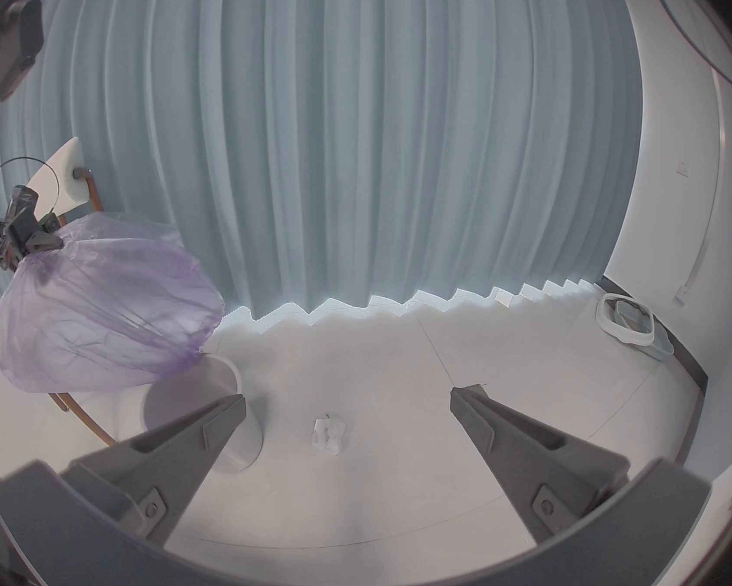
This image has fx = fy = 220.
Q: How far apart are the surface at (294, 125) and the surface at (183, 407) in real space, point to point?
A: 784mm
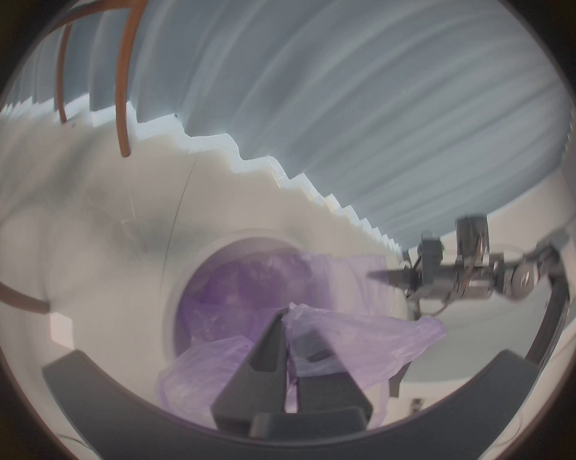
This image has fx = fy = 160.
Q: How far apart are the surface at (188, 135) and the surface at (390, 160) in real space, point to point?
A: 789mm
